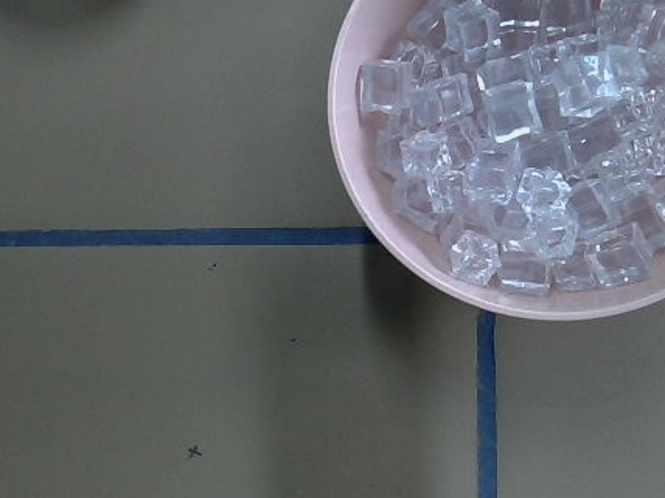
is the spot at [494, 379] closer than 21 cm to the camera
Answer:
Nope
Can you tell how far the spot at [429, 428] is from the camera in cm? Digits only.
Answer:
40.0
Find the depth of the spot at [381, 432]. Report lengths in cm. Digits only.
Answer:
40.4
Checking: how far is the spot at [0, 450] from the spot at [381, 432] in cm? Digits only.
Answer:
23.1
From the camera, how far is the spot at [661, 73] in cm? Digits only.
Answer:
33.3
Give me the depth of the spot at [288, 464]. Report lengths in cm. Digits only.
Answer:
41.3
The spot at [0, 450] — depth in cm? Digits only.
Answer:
44.6
